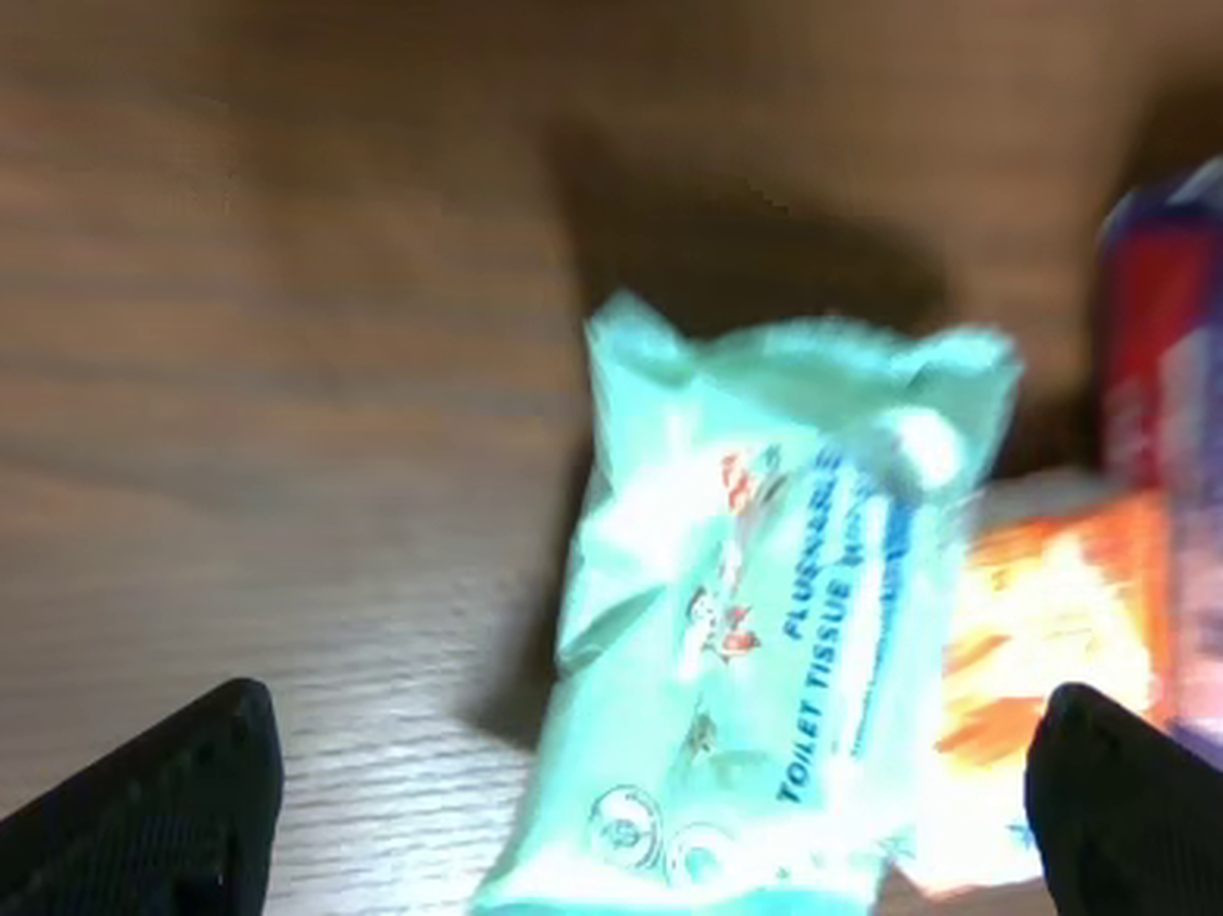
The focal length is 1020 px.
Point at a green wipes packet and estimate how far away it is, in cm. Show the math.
Location: (799, 439)
Endpoints: (563, 601), (937, 676)
Size in the image = sqrt((937 - 563)^2 + (676 - 601)^2) = 381 px
Actual size ≈ 6.3 cm
Distance = focal length * actual size / size in the image = 1020 * 6.3 / 381 = 16.9 cm
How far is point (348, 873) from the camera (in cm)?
19.3
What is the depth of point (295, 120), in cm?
17.3
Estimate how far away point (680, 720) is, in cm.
16.6
